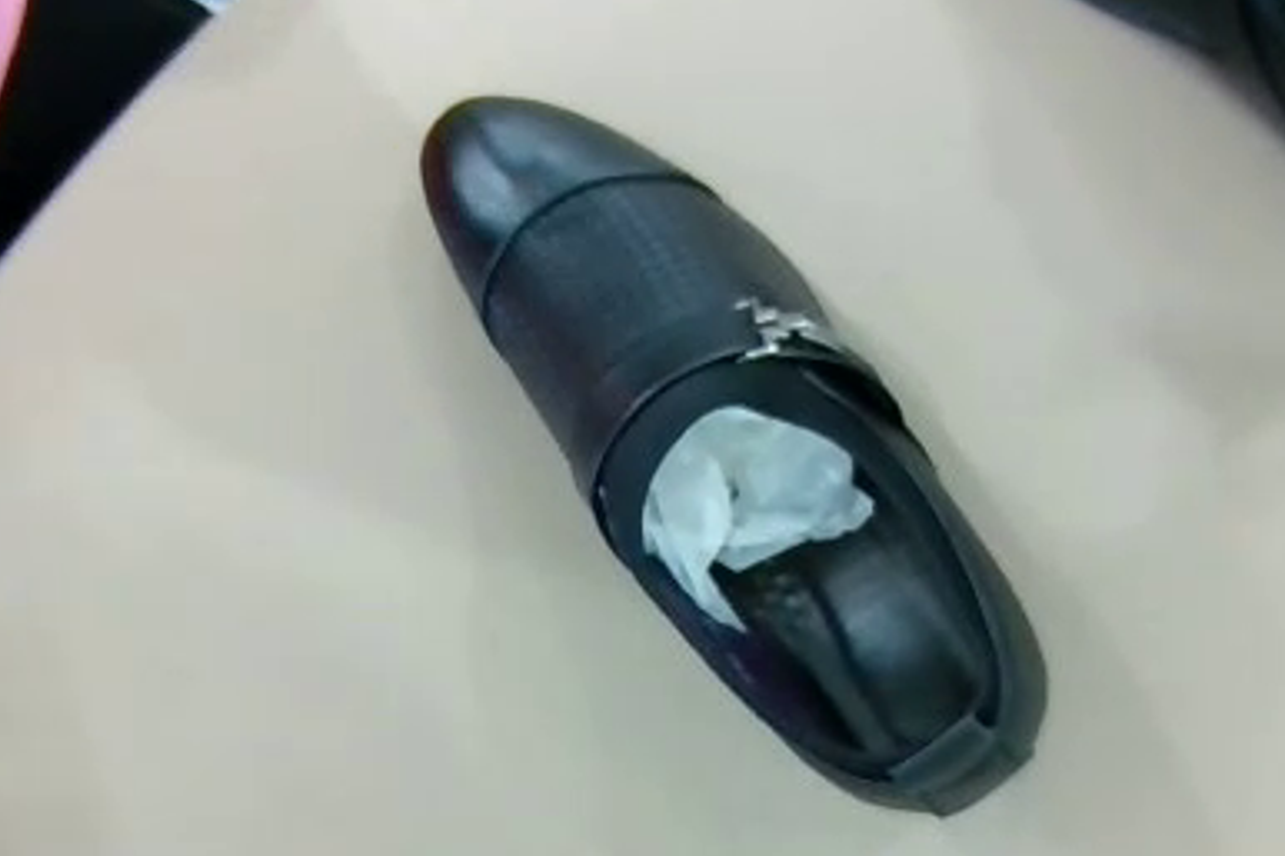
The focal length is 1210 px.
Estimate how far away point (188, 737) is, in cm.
44.1
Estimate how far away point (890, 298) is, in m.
0.372
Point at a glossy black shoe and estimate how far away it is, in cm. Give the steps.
Location: (634, 301)
Endpoints: (603, 528), (857, 358)
Apparent size = √((857 − 603)² + (528 − 358)²) = 306 px
Physical size ≈ 7.8 cm
Distance = focal length × physical size / apparent size = 1210 × 7.8 / 306 = 30.8 cm
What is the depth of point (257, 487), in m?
0.433
